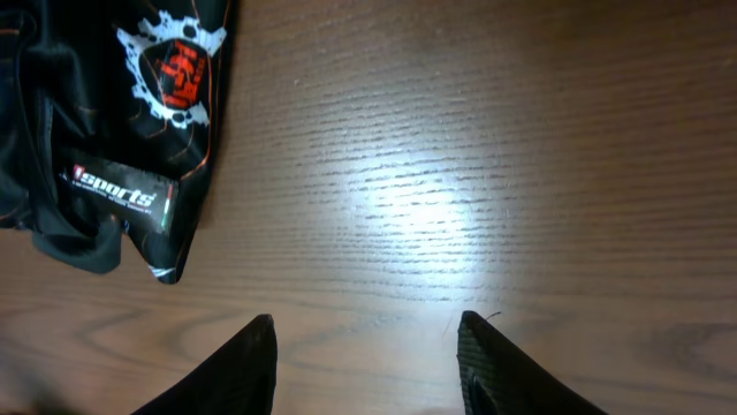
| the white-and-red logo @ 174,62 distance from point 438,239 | 142 mm |
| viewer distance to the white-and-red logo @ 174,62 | 154 mm |
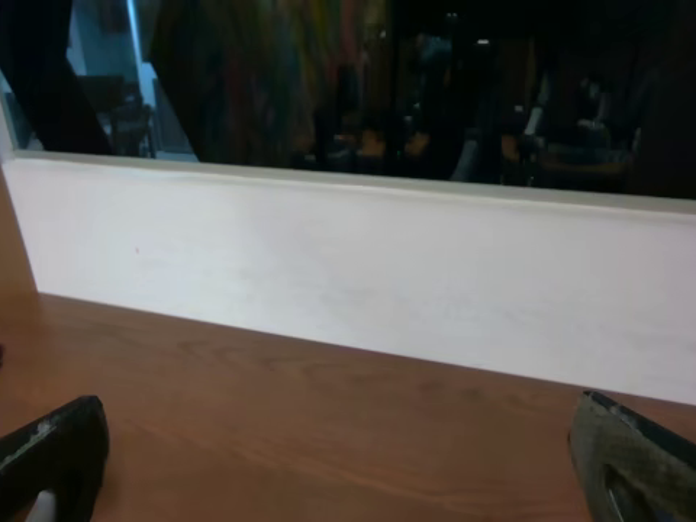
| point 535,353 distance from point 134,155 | 964 mm |
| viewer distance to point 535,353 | 944 mm |
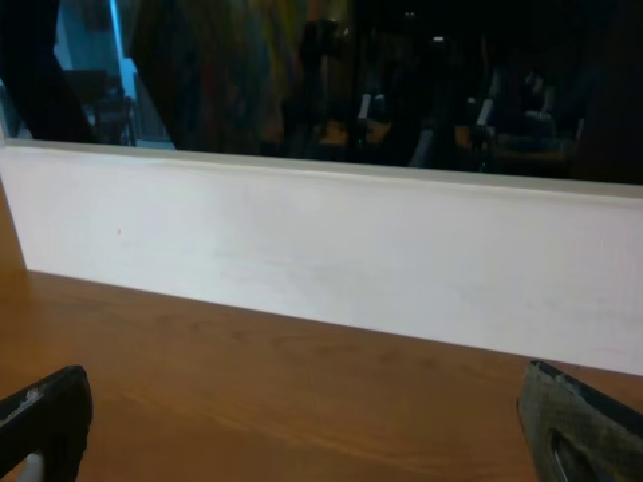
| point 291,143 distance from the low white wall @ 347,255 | 272 mm |
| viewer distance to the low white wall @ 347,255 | 965 mm |
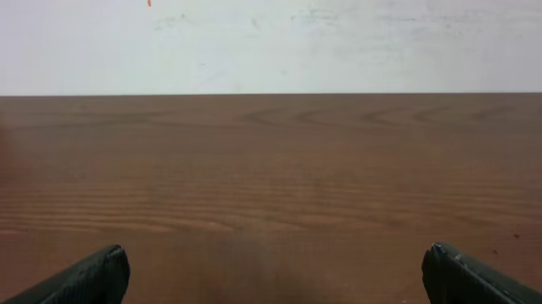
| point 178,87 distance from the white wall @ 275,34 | 214 mm |
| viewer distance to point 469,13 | 544 mm |
